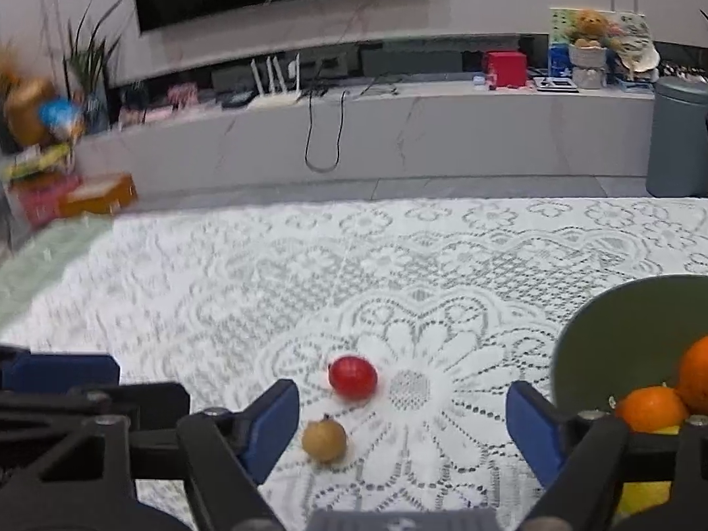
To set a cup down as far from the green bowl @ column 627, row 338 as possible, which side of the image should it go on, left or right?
left
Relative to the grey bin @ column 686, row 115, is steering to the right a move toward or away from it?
toward
